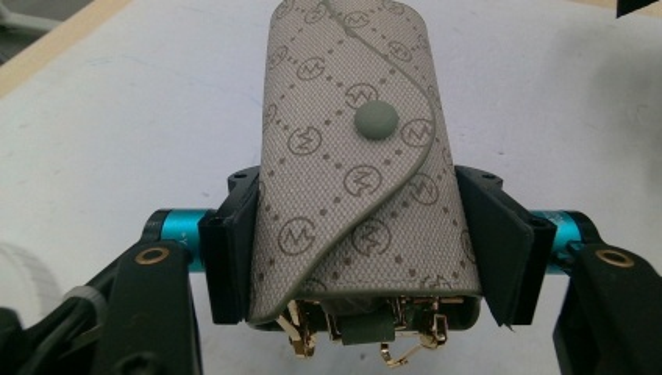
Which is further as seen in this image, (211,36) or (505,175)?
(211,36)

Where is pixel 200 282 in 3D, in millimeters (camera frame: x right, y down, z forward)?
(-64, 46, 166)

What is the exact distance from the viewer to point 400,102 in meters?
0.073

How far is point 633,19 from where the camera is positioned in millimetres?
254

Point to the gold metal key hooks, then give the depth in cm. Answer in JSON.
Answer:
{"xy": [338, 333], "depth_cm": 7.3}

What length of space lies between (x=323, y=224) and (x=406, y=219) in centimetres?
1.6

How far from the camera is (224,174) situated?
20.0 cm

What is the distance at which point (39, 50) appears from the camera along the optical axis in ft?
0.998

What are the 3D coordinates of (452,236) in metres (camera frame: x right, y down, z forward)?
(0.025, 0.010, 0.069)

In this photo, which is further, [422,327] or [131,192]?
[131,192]

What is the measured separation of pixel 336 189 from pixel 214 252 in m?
0.027

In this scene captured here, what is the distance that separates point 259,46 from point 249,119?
76mm

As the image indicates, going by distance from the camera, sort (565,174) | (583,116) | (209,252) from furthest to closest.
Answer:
(583,116) → (565,174) → (209,252)

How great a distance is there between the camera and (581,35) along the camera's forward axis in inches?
9.83

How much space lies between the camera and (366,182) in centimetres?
6.5

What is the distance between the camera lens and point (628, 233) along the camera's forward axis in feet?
0.555

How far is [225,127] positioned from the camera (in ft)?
0.720

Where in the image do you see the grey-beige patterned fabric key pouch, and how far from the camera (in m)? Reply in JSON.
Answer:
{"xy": [359, 157], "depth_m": 0.068}

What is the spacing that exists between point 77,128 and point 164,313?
0.234 m
